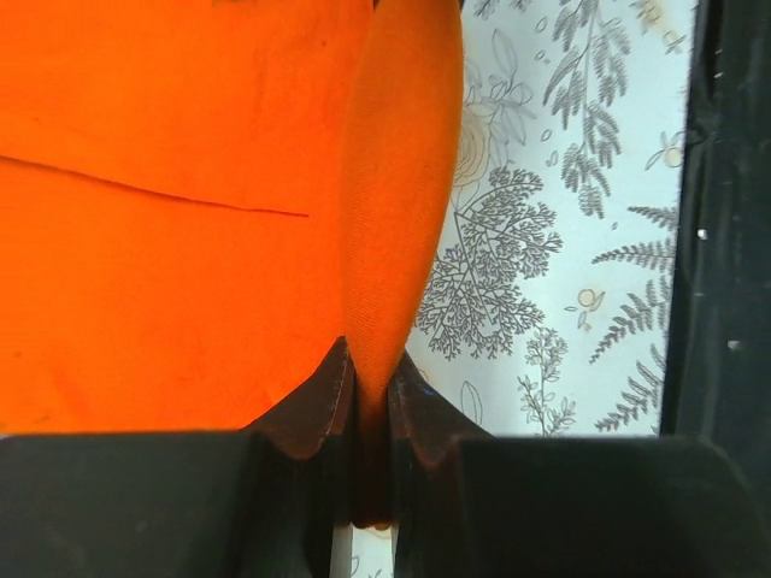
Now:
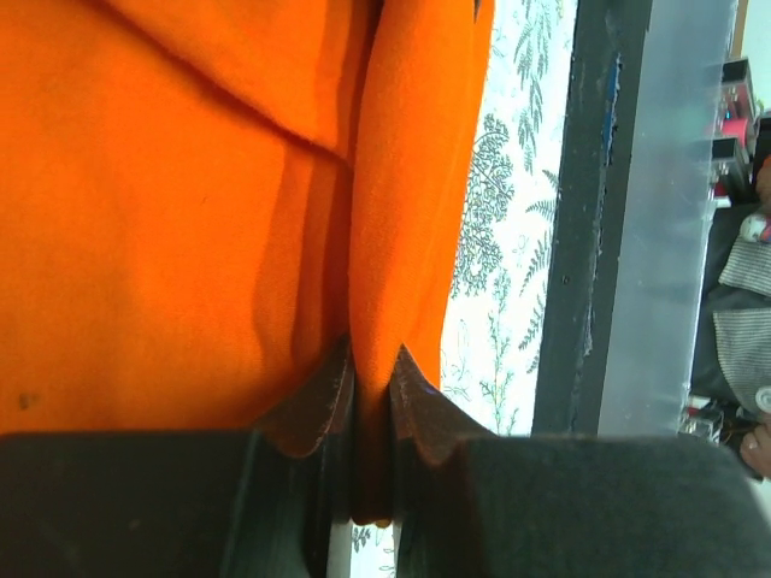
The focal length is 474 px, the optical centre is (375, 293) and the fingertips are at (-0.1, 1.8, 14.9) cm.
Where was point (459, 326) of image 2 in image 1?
[463, 389]
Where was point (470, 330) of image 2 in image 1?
[483, 395]
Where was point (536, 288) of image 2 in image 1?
[634, 354]
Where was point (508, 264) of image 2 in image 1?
[559, 324]
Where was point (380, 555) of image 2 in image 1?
out of view
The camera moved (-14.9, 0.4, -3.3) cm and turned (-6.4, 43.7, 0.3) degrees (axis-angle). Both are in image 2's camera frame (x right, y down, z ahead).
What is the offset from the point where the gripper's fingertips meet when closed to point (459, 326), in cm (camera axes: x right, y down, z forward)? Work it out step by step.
Same point in image 1: (463, 389)
Lens distortion: small
With the camera's turn undone = (463, 389) rotated by (6.4, -43.7, -0.3) degrees = (67, 344)
Disparity in x = 67 − 459 = -392 px
Pixels from centre = 67 − 375 = -308 px
Depth = (focal length × move right − pixels from centre × move ahead) ÷ disparity = (474 × (-14.9) − (-308) × (-3.3)) ÷ (-392) = (-7062.6 − 1016.4) ÷ (-392) = -8079 ÷ (-392) = 20.6 cm
Right of the camera = (x − centre x) × depth ÷ focal length = (459 − 375) × 20.6 ÷ 474 = 3.7 cm
Down from the camera = (y − centre y) × depth ÷ focal length = (326 − 293) × 20.6 ÷ 474 = 1.4 cm
Offset = (right, down, depth) − fingertips = (3.7, 1.4, 20.6) − (-0.1, 1.8, 14.9) = (3.8, -0.4, 5.7) cm
Between the fingers? no
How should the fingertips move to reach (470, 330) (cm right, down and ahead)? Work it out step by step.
Same point in image 1: (483, 395)
Lens distortion: small
With the camera's turn undone = (483, 395) rotated by (6.4, -43.7, -0.3) degrees = (93, 348)
Disparity in x = 93 − 470 = -377 px
Pixels from centre = 93 − 375 = -282 px
Depth = (focal length × move right − pixels from centre × move ahead) ÷ disparity = (474 × (-14.9) − (-282) × (-3.3)) ÷ (-377) = (-7062.6 − 930.6) ÷ (-377) = -7993.2 ÷ (-377) = 21.2 cm
Right of the camera = (x − centre x) × depth ÷ focal length = (470 − 375) × 21.2 ÷ 474 = 4.2 cm
Down from the camera = (y − centre y) × depth ÷ focal length = (330 − 293) × 21.2 ÷ 474 = 1.7 cm
Offset = (right, down, depth) − fingertips = (4.2, 1.7, 21.2) − (-0.1, 1.8, 14.9) = (4.3, -0.1, 6.3) cm
Between the fingers? no
